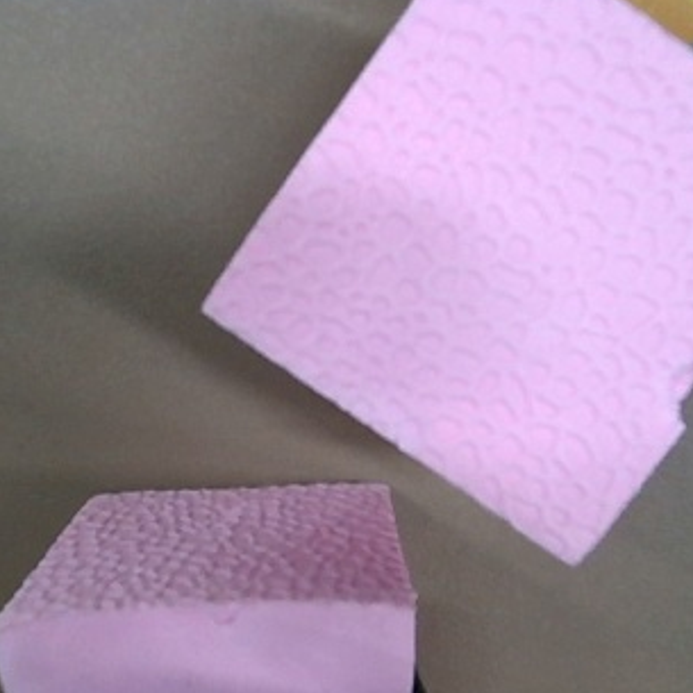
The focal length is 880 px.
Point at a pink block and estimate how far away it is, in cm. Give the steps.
Pixel: (546, 216)
Edge pixels: (393, 440), (679, 44)
Apparent size = sqrt((679 - 393)^2 + (440 - 44)^2) = 488 px
Actual size: about 5.9 cm
Distance from the camera = focal length * actual size / apparent size = 880 * 5.9 / 488 = 10.6 cm
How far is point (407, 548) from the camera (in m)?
0.177
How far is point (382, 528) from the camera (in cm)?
14.9
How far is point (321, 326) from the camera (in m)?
0.112
